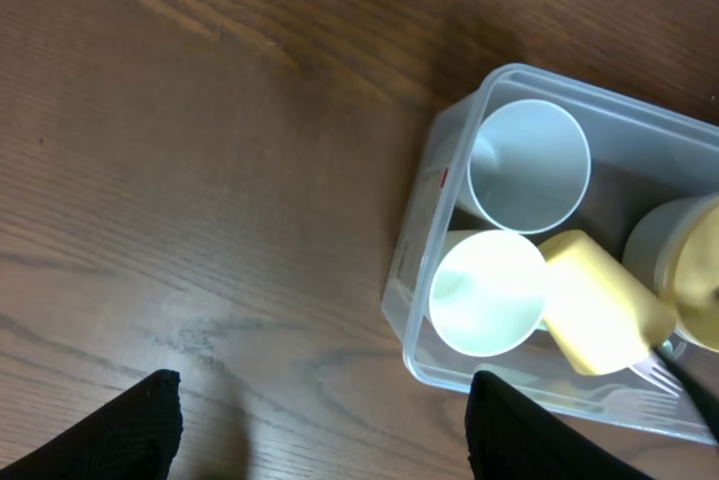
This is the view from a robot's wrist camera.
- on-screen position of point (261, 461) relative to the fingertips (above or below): below
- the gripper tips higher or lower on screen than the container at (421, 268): lower
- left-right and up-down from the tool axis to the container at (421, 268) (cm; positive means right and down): 5.8, 5.1
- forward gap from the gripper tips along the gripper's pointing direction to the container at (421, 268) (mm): 144
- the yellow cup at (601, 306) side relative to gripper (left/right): right
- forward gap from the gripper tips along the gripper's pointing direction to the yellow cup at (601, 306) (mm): 162
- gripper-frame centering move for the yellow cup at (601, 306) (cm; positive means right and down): 18.3, 8.9
